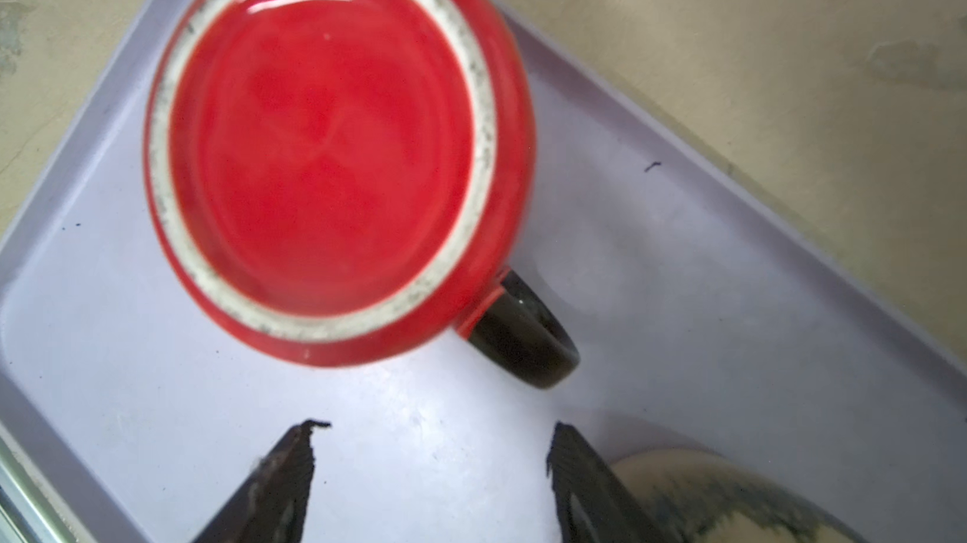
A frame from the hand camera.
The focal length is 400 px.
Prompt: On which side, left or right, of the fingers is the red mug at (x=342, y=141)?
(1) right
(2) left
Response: (2) left

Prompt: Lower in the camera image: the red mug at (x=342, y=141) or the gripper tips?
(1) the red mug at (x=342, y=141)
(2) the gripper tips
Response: (2) the gripper tips

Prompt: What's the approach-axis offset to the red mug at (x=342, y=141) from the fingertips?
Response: 1.6 centimeters

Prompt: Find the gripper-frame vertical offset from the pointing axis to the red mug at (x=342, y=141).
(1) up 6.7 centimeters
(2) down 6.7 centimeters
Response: (1) up 6.7 centimeters

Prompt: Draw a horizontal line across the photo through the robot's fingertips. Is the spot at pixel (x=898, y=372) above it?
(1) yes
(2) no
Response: (1) yes

